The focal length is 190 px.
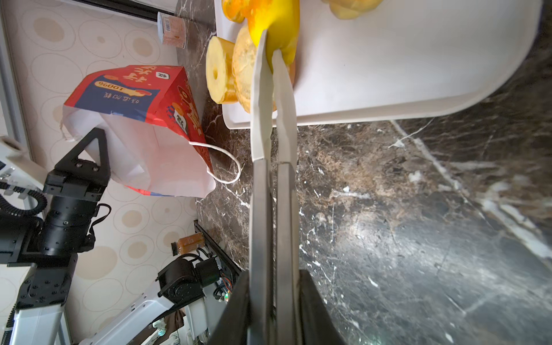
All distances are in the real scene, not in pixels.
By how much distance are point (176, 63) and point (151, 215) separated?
1.809 ft

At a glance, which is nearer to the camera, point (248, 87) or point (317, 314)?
point (317, 314)

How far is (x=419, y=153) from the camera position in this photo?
14.2cm

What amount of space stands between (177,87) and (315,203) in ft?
1.153

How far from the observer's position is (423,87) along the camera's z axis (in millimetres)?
133

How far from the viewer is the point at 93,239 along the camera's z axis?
1.173 feet

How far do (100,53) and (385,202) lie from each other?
2.902 ft

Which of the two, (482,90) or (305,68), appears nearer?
(482,90)

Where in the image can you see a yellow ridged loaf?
(283,20)

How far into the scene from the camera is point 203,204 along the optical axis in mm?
663

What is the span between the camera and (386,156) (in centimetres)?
16.0

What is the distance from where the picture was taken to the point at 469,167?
12.1 centimetres

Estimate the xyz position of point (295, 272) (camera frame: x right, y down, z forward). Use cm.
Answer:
(0.7, 3.5, 7.1)

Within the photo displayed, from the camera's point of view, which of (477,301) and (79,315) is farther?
(79,315)

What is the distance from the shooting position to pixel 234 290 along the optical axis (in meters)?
0.078

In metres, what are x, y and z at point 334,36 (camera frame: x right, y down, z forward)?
(0.055, -0.118, 0.181)

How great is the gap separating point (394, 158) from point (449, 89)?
0.176 feet

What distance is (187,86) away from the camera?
0.438 meters
